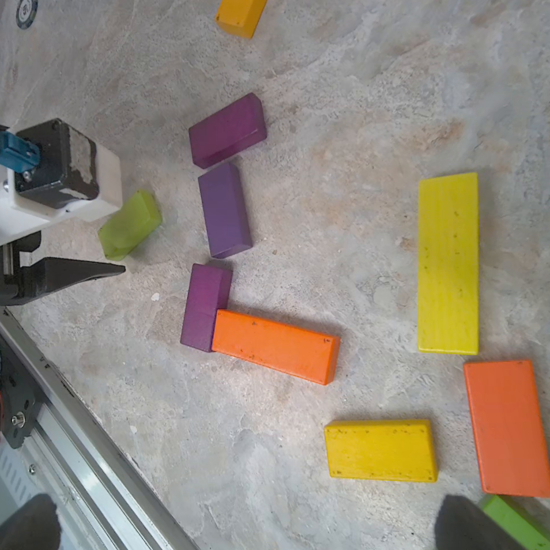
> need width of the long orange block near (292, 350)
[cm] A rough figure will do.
3cm wide.
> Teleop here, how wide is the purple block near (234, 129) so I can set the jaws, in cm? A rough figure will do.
I'd estimate 3cm.
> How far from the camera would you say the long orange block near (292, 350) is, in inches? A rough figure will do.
That's 10in.
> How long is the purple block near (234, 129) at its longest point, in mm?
It's 64mm long.
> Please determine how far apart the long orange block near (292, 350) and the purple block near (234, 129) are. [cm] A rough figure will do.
The distance is about 16cm.
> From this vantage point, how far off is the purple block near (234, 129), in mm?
The purple block near (234, 129) sits about 291mm away.
